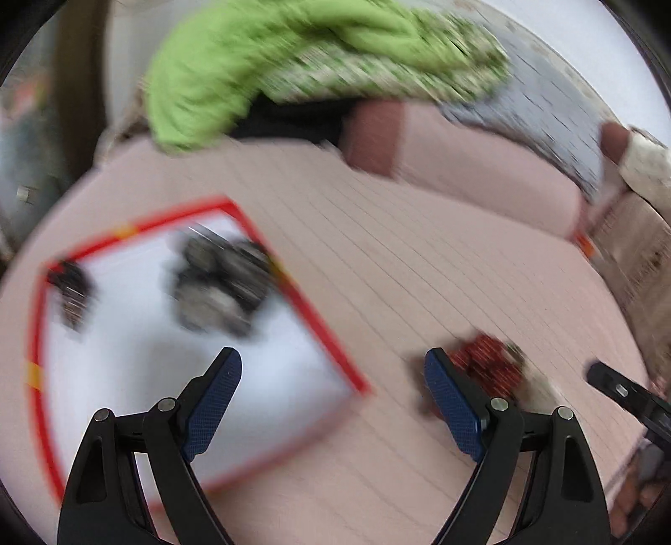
Prompt: Compute the norm of the vector from the spot at (292,136) to the spot at (220,131). (in centimeters)
Response: Around 14.9 cm.

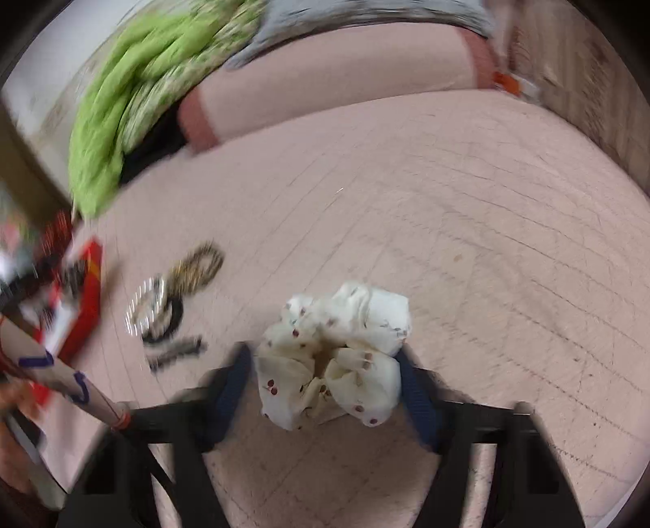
Prompt: Compute the norm of the vector from the spot at (501,143) to the spot at (507,215). (in centimeters)
Response: Around 15.4 cm.

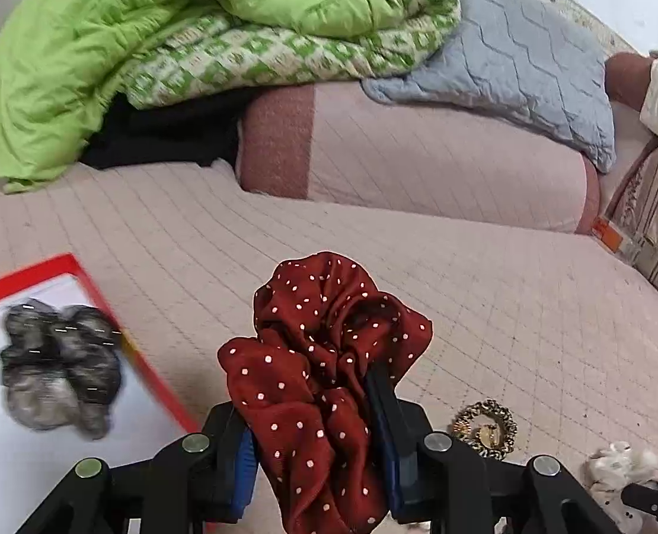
Prompt: Compute the norm of the vector from the spot at (132,94) to the spot at (56,437). (in centimeters)
Response: Around 48.7 cm.

